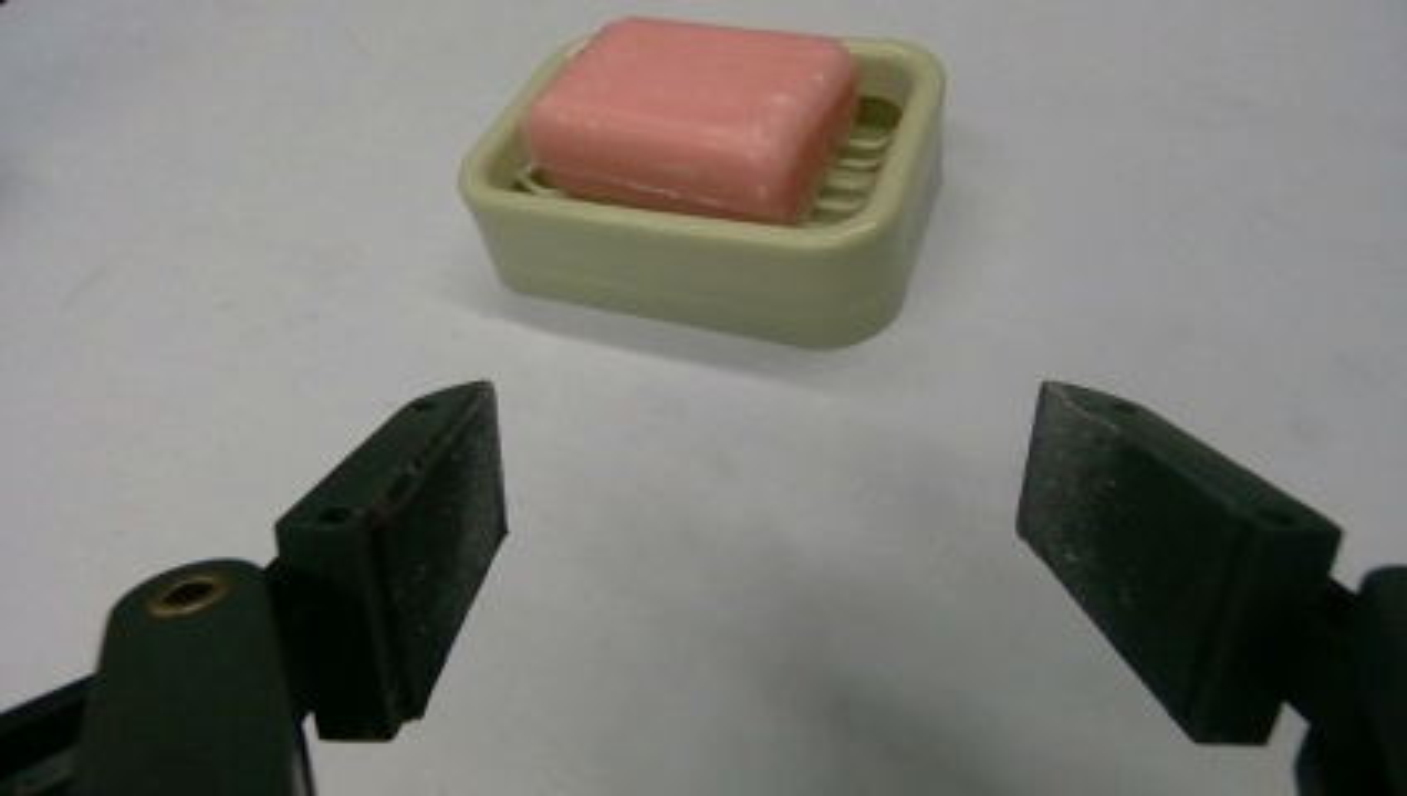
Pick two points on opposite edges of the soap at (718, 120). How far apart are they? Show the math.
True size ≈ 8.0 cm
Edges: (534, 99), (844, 135)
Apparent size = √((844 − 534)² + (135 − 99)²) = 312 px
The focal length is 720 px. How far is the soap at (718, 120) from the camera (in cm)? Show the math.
Distance = focal length × true size / apparent size = 720 × 8.0 / 312 = 18.5 cm
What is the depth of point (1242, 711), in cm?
6.9
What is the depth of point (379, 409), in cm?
19.9
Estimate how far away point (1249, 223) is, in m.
0.183
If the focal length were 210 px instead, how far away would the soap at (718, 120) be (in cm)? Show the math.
Distance = focal length × true size / apparent size = 210 × 8.0 / 312 = 5.4 cm
